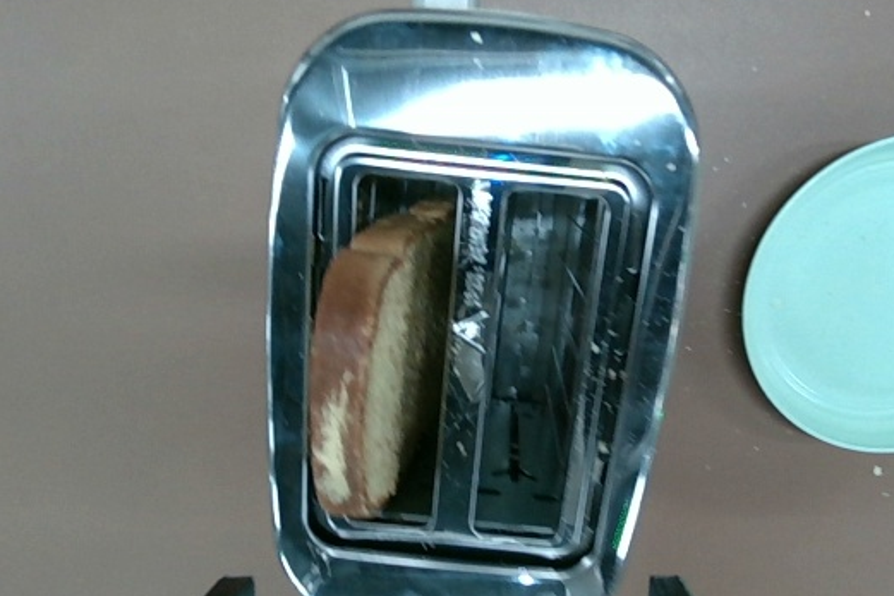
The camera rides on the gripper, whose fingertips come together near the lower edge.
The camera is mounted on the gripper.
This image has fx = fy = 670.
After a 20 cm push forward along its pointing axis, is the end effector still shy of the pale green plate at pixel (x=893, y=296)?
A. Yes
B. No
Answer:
A
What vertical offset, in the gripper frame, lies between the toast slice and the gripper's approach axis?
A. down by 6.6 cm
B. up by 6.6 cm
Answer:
B
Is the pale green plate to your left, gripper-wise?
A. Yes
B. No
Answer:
B
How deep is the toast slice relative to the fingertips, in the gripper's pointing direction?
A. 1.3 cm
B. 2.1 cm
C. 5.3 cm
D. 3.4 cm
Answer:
C
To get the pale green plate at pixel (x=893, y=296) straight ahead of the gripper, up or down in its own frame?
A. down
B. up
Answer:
B
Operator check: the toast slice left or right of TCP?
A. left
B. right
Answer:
A
